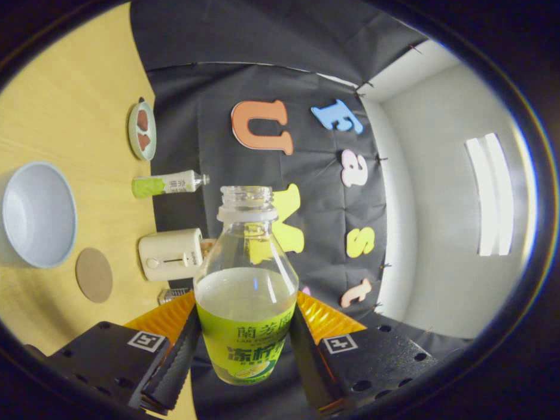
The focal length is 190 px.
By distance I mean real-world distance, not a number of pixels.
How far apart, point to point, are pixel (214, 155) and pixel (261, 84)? 50.9 cm
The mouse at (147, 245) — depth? not in view
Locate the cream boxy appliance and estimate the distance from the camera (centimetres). (170, 254), 42.1 cm
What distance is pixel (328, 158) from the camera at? 95.3 cm
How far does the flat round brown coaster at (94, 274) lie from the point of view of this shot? 19.6 cm
